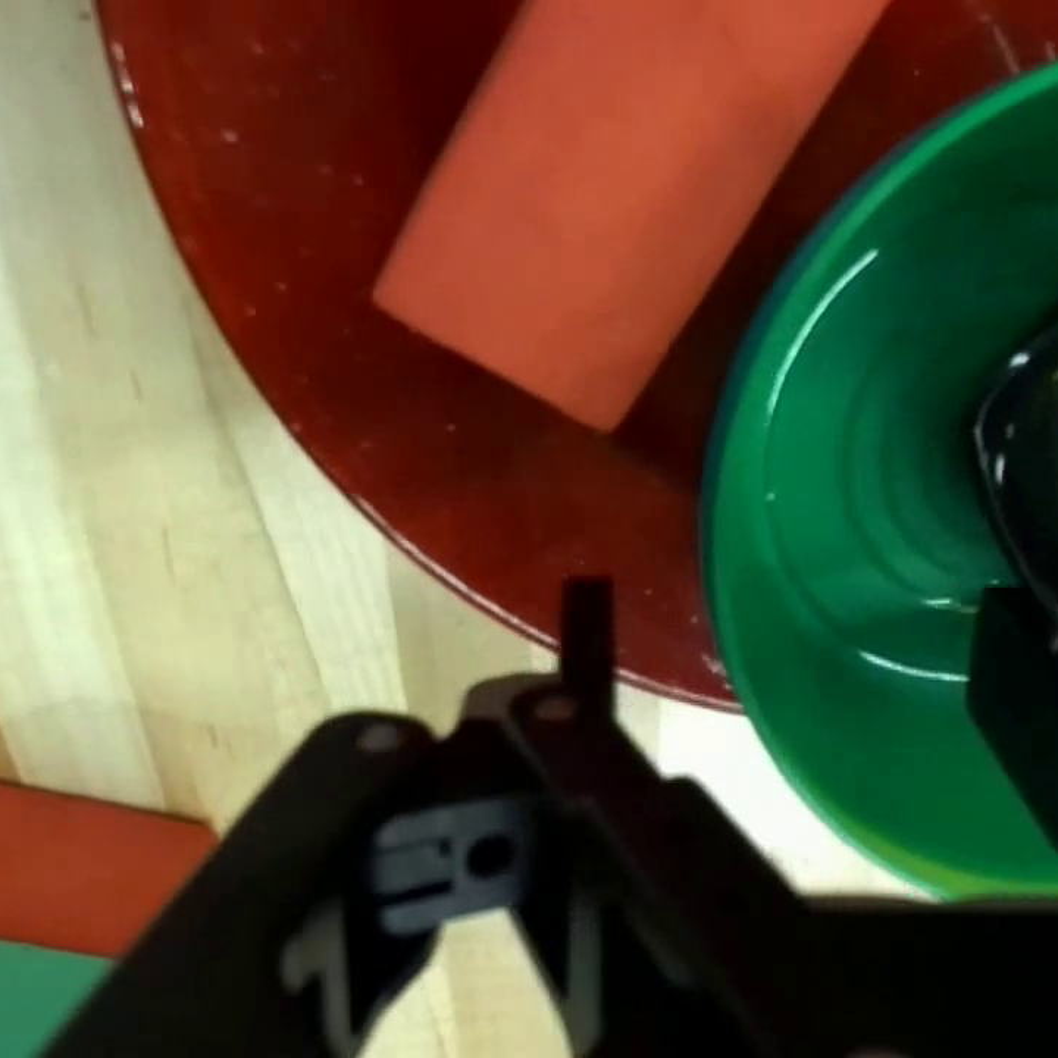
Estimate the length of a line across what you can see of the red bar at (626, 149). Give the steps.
True size ≈ 3.7 cm
Edges: (489, 62), (748, 227)
Size in pixels = √((748 − 489)² + (227 − 62)²) = 307 px
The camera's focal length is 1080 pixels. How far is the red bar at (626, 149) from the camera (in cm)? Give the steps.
Distance = focal length × true size / size in pixels = 1080 × 3.7 / 307 = 13.0 cm
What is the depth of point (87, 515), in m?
0.186
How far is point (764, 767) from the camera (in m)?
0.247
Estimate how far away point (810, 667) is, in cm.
16.9
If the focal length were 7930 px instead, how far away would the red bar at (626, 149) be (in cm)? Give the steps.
Distance = focal length × true size / size in pixels = 7930 × 3.7 / 307 = 95.6 cm
